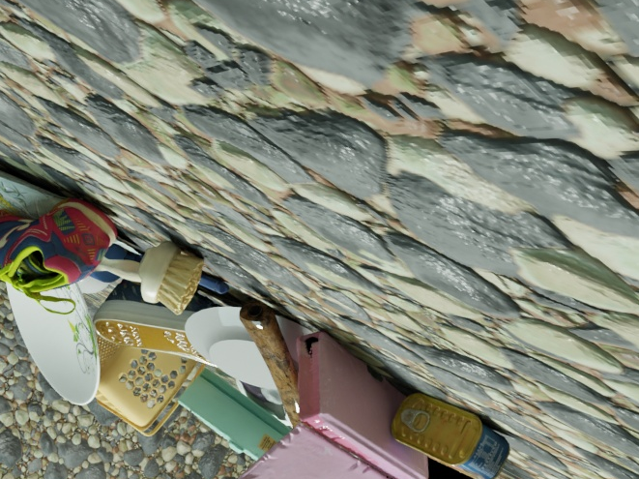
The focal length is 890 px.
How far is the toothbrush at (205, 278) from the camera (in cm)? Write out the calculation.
Edges: (124, 254), (230, 289)
Physical size across the view ≈ 11.8 cm
Apparent size = √((230 - 124)² + (289 - 254)²) = 112 px
Depth = focal length × physical size / apparent size = 890 × 11.8 / 112 = 93.8 cm
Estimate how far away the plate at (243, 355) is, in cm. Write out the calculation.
Edges: (206, 308), (295, 352)
Physical size across the view ≈ 10.5 cm
Apparent size = √((295 - 206)² + (352 - 308)²) = 99 px
Depth = focal length × physical size / apparent size = 890 × 10.5 / 99 = 94.4 cm
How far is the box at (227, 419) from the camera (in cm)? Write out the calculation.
Edges: (192, 381), (272, 445)
Physical size across the view ≈ 13.1 cm
Apparent size = √((272 - 192)² + (445 - 381)²) = 102 px
Depth = focal length × physical size / apparent size = 890 × 13.1 / 102 = 114.3 cm
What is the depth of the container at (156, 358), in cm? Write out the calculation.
Edges: (185, 311), (115, 414)
Physical size across the view ≈ 16.3 cm
Apparent size = √((185 - 115)² + (414 - 311)²) = 125 px
Depth = focal length × physical size / apparent size = 890 × 16.3 / 125 = 116.1 cm
